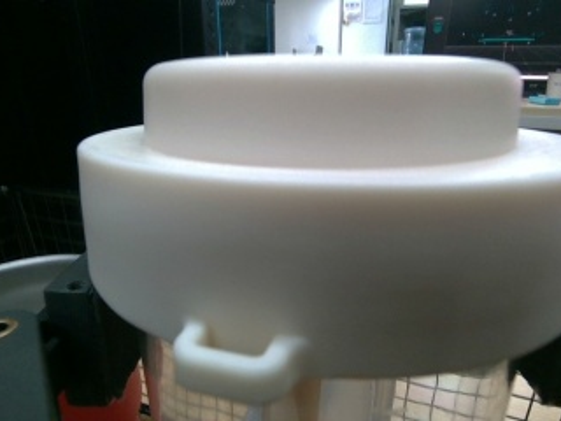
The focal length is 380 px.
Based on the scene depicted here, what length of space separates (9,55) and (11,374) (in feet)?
4.250

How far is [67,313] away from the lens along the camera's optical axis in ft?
0.230

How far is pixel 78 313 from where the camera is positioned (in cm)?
7.0

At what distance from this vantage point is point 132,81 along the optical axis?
1175 millimetres

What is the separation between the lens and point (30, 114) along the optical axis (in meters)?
1.115

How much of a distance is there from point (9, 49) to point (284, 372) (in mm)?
1325

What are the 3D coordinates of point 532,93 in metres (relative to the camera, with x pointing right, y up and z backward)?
(0.970, 0.450, -1.455)

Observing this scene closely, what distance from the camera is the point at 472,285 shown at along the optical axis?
0.155ft

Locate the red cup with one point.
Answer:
(106,400)

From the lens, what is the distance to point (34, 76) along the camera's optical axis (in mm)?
1111

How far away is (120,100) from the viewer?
121.0 cm

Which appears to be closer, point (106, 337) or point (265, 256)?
point (265, 256)

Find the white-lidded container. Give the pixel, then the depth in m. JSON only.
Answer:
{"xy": [340, 237], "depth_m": 0.044}

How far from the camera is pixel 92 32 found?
1.154m

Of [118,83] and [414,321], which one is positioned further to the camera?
[118,83]

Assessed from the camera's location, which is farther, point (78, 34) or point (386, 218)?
point (78, 34)

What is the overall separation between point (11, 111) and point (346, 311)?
1310 mm

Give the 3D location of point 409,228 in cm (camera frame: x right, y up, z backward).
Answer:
(1.5, -0.2, -4.4)

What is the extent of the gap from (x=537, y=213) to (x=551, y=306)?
1.7 centimetres
